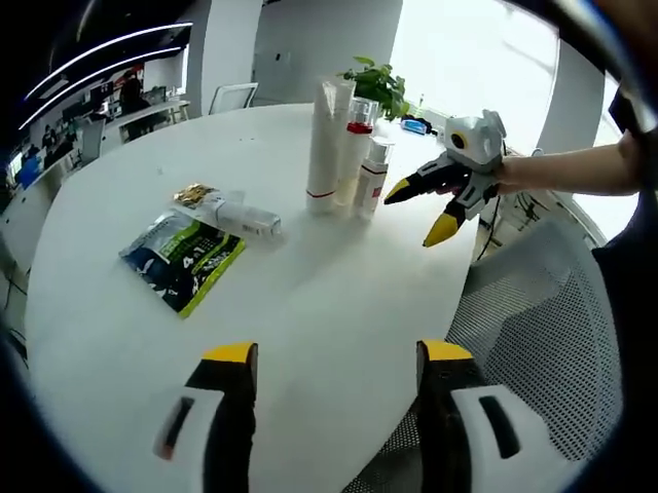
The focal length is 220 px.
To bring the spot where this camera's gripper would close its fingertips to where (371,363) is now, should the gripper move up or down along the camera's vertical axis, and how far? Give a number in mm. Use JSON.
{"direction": "down", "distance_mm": 54}

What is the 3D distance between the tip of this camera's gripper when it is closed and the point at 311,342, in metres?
0.07

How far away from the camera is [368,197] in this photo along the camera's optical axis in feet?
0.93

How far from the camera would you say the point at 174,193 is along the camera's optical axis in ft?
1.00

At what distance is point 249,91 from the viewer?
3.509 ft

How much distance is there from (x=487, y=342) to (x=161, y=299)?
36.7 cm

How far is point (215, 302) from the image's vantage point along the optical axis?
18.7 centimetres

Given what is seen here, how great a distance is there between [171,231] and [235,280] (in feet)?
0.44

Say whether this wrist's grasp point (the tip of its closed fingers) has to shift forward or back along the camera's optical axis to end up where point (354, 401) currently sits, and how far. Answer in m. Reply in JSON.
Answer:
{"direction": "forward", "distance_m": 0.019}

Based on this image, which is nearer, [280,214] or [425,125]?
[280,214]

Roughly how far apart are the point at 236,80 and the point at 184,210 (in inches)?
114.61

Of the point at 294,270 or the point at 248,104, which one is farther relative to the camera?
the point at 248,104

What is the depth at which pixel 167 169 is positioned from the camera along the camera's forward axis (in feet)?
1.20

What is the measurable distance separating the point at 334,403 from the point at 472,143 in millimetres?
310

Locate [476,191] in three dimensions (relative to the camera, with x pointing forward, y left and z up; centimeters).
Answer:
(22.7, -18.2, 6.9)

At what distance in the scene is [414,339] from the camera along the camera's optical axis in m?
0.19

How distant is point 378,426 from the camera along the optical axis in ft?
0.42

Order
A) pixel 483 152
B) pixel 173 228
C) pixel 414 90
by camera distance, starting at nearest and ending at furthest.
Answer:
pixel 483 152 < pixel 173 228 < pixel 414 90

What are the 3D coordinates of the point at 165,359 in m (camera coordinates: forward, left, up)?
(0.130, 0.152, -0.103)

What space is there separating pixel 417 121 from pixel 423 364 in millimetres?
1301

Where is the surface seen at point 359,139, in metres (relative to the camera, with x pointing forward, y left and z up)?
(0.264, -0.034, 0.142)

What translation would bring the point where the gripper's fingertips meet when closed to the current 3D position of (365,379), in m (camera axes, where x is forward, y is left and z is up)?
(0.034, -0.030, -0.064)

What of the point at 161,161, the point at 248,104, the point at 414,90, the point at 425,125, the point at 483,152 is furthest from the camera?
the point at 414,90

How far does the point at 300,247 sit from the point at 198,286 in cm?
12.8

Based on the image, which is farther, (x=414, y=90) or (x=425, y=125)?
(x=414, y=90)

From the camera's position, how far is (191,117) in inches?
81.46

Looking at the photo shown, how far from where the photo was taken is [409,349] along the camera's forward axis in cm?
18.4
